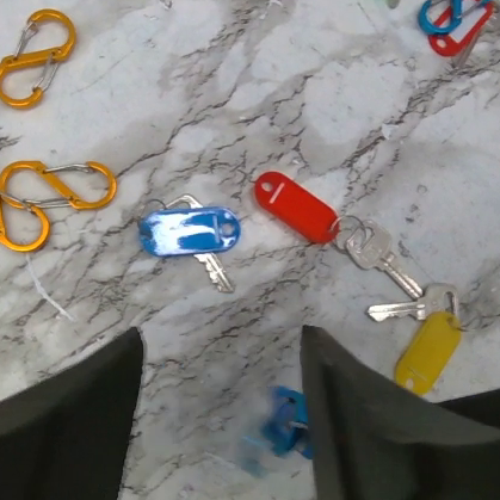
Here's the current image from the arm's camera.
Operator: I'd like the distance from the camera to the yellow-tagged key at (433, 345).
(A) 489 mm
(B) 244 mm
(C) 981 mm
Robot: B
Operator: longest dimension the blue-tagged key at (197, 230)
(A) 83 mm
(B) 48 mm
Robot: B
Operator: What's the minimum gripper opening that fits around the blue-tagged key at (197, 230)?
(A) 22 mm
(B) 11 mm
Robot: A
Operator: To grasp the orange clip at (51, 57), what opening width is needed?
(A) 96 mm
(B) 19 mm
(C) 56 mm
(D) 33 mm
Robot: B
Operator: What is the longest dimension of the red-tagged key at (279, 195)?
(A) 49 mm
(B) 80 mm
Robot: A
